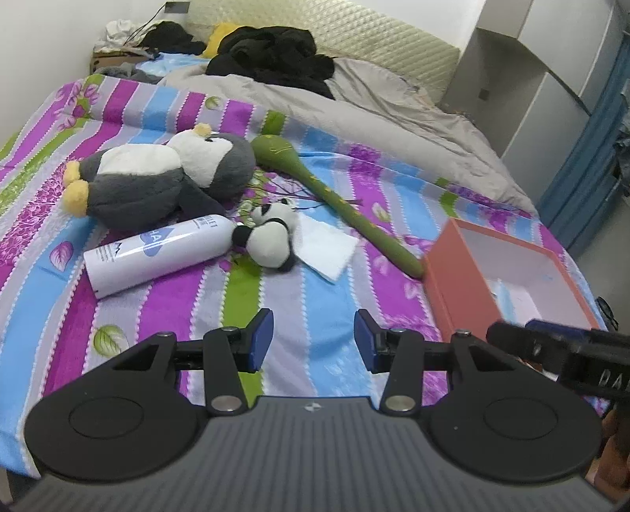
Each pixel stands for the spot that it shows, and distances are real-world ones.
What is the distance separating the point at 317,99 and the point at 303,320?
2.142 ft

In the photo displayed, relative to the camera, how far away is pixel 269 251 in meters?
0.38

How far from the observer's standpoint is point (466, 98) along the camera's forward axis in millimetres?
1813

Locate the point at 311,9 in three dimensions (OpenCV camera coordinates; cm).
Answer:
(-2.0, -145.2, 137.1)

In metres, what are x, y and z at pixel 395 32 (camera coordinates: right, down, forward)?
(0.524, -1.379, 1.470)

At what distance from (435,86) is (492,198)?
1.38 m

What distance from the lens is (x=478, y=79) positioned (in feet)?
5.57

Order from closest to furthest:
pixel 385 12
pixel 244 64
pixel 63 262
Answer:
pixel 63 262 → pixel 244 64 → pixel 385 12

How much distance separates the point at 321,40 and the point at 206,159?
5.339ft

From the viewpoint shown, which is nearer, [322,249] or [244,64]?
[322,249]

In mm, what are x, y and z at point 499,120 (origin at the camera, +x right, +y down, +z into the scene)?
(1365, -933, 1716)

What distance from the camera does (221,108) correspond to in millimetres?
598

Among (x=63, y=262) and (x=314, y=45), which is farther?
(x=314, y=45)

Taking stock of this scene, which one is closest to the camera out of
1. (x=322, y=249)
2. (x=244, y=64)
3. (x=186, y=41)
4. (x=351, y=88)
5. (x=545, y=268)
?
(x=322, y=249)

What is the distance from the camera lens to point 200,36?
1380 mm

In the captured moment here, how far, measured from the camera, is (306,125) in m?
0.66

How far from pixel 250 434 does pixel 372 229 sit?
0.48 metres

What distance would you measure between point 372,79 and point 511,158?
1.39 m

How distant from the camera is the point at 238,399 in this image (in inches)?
2.40

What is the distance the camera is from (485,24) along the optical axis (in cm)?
130.1

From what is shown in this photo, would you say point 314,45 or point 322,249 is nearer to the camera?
point 322,249

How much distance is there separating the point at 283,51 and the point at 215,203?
29.56 inches

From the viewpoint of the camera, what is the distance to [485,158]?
3.332ft
